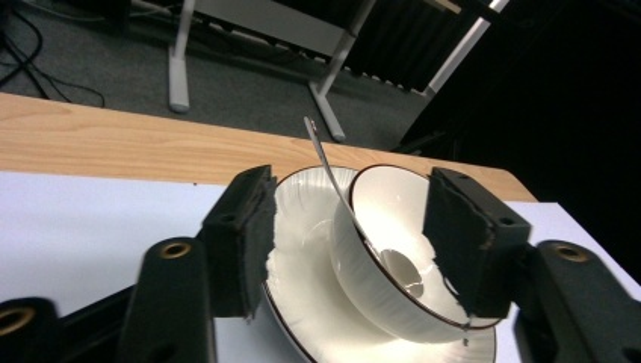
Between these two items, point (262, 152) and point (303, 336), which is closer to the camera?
point (303, 336)

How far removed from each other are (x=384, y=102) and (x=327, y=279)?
2.25m

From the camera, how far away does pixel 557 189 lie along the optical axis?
3.785 feet

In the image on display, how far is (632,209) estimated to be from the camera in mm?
974

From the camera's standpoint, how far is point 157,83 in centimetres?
134.3

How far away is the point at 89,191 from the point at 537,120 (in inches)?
57.42

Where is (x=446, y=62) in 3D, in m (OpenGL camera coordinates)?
(1.043, 0.985, -2.703)

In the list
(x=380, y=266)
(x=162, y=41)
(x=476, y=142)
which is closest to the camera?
(x=380, y=266)

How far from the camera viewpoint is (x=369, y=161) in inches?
16.32

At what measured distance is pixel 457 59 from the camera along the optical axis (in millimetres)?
2648

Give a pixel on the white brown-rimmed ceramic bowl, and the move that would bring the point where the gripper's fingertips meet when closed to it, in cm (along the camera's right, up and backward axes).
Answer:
(392,256), offset (4.1, -4.5, -11.7)

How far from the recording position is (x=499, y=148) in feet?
4.48

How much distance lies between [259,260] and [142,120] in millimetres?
256

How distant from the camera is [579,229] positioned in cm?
52.7

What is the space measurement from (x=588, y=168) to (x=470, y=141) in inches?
18.65

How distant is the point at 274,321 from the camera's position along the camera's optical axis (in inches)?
7.50

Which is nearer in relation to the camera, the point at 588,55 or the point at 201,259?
the point at 201,259

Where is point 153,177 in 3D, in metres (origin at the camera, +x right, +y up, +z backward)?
(-0.127, 0.003, -0.248)

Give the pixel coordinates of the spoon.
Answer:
[333, 177]
